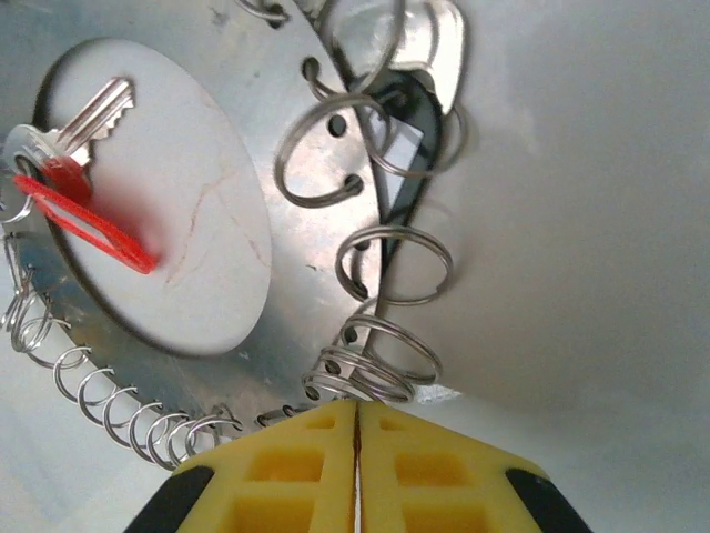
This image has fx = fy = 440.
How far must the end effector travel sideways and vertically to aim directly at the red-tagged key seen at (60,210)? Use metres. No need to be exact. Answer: 0.09 to the left; 0.03 up
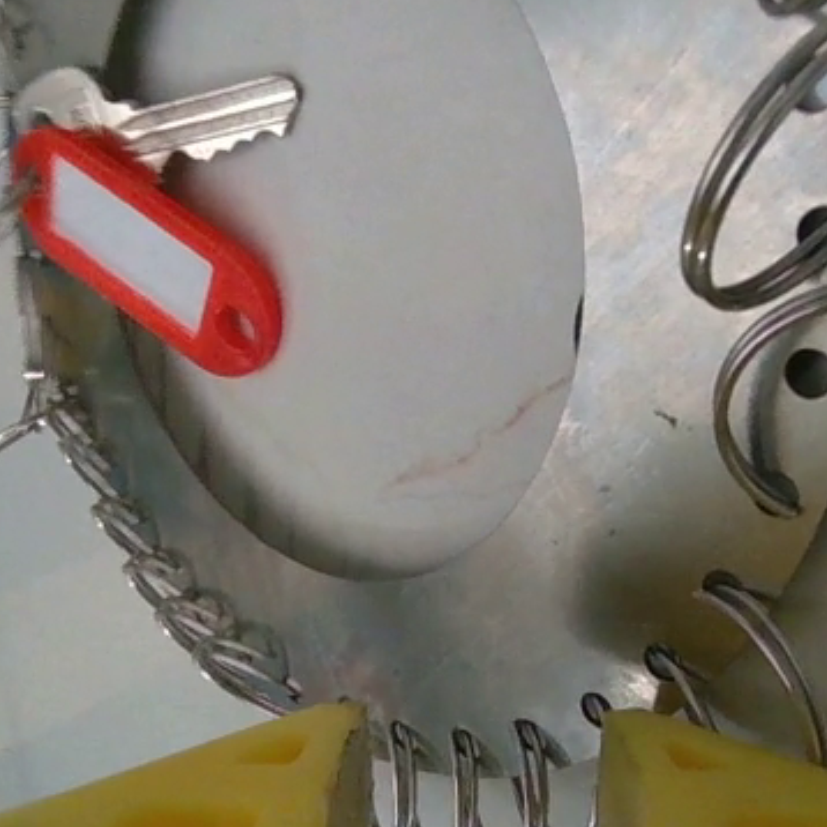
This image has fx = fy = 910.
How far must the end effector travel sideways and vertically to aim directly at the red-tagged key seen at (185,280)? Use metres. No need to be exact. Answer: 0.04 to the left; 0.03 up
